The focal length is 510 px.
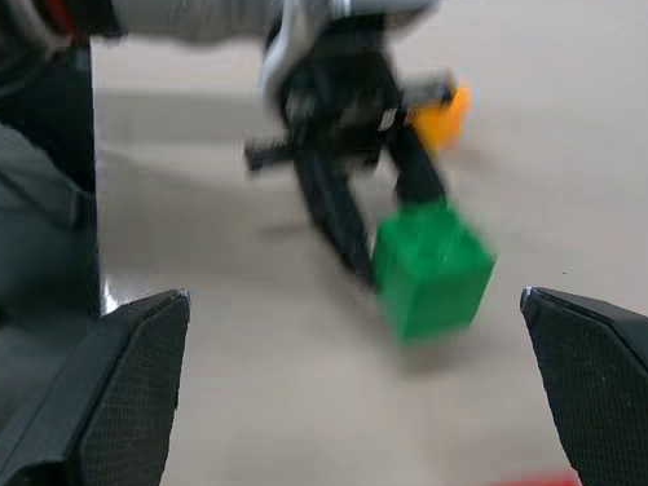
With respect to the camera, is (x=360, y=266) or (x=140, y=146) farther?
(x=140, y=146)

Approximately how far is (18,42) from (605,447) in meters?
0.305

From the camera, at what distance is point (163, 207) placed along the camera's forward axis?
11.60 inches

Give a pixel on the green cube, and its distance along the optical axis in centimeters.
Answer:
[431,268], 19.4 centimeters

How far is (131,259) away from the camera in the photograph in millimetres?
264

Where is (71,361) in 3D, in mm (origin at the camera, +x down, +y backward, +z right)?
(16, -67, -34)

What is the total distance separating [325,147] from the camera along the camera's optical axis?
24.1cm

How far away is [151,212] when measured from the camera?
0.291 m

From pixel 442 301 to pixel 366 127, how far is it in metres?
0.096

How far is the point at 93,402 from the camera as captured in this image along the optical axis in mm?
61

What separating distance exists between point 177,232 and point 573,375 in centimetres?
23.3

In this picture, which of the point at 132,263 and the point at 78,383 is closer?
the point at 78,383

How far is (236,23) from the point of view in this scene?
0.258m

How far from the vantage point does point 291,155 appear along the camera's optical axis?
0.805ft

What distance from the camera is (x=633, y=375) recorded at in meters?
0.070

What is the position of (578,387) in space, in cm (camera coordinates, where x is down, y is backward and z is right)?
(2.3, -8.4, 4.1)

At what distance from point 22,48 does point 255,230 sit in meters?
0.156

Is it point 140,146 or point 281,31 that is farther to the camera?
point 140,146
